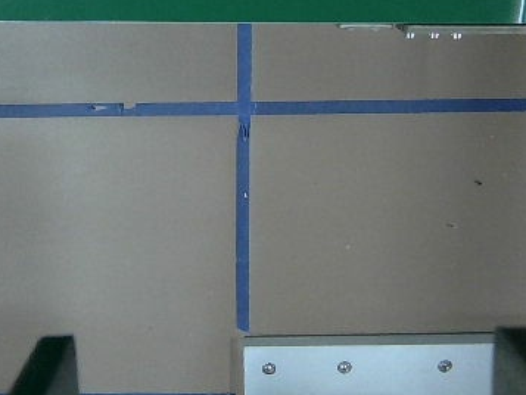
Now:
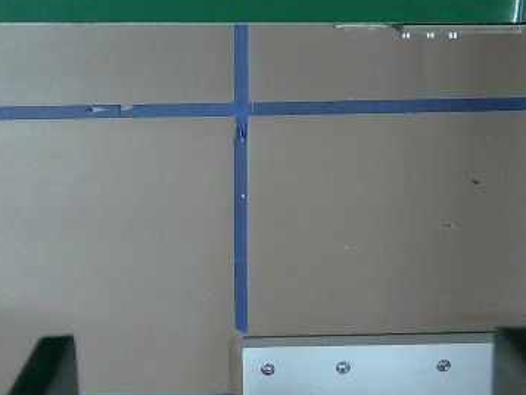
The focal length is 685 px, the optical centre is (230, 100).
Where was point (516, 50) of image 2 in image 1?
[520, 51]
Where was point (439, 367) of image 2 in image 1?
[441, 368]
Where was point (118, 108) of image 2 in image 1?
[121, 106]
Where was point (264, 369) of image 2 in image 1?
[265, 368]
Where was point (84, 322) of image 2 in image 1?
[85, 321]
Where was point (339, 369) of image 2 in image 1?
[340, 368]
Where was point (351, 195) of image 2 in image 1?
[353, 195]
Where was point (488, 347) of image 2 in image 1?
[489, 347]
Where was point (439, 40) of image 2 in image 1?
[444, 40]
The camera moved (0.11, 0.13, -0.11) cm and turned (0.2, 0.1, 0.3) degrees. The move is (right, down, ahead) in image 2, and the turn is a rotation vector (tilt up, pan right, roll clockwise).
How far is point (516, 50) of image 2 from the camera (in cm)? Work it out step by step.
Match in image 1: (520, 51)
Lens distortion: small
With the camera's turn undone = (520, 51) rotated by (-0.2, -0.1, -0.3) degrees = (518, 52)
Disparity in x = 518 − 516 = 2 px, too small to triangulate
Depth by eye ≈ 48.9 cm
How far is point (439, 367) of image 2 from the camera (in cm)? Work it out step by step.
Match in image 1: (441, 368)
Lens distortion: small
With the camera's turn undone = (441, 368) rotated by (-0.2, -0.1, -0.3) degrees = (441, 370)
Disparity in y = 370 − 367 = 3 px, too small to triangulate
Depth by eye ≈ 54.6 cm
